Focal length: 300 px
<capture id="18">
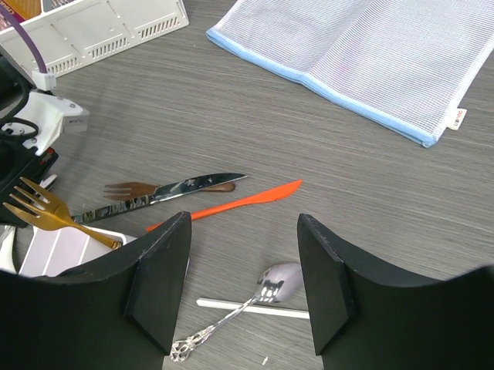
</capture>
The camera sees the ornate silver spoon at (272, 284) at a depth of 0.309m.
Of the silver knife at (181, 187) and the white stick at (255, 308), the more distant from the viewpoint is the silver knife.
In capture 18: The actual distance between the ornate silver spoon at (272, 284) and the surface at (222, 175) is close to 0.131m.
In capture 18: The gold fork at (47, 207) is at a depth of 0.203m.
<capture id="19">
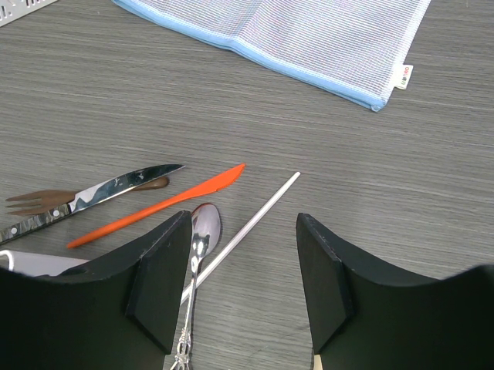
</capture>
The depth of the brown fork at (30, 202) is 0.302m.
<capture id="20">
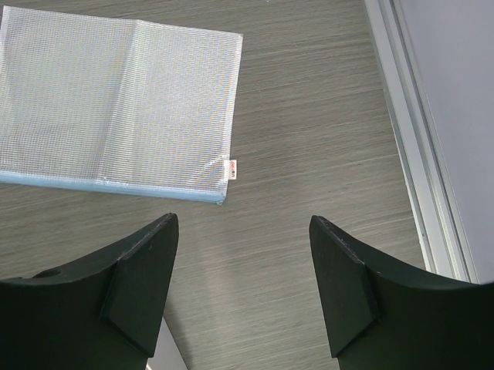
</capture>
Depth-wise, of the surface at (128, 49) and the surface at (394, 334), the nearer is the surface at (394, 334).
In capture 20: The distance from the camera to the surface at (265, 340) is 0.381m.
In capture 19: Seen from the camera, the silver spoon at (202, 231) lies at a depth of 0.284m.
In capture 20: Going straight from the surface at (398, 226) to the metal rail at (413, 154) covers 0.106m.
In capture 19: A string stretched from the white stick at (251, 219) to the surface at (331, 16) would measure 0.232m.
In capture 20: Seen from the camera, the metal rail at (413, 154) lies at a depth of 0.428m.
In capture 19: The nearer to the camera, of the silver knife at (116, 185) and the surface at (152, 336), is the surface at (152, 336).
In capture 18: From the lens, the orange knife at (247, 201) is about 0.342m away.
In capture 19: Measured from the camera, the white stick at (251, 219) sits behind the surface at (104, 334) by 0.218m.
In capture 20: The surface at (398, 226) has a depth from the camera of 0.408m.
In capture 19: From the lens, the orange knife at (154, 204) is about 0.292m away.
